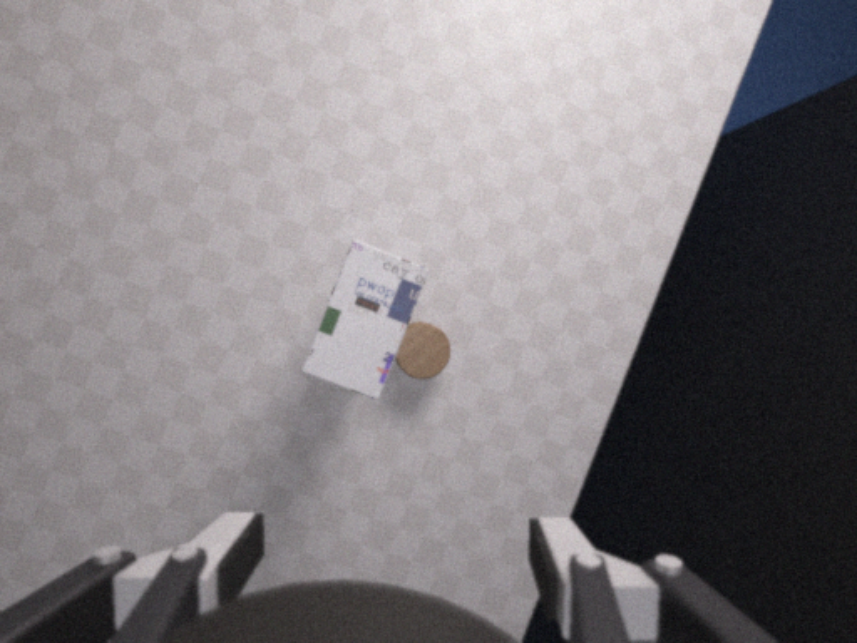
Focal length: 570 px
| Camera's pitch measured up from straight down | 8 deg |
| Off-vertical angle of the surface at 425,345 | 90 deg |
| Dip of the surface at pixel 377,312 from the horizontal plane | 0 deg |
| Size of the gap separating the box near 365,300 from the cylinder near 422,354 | 10 mm |
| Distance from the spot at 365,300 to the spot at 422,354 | 151 mm |
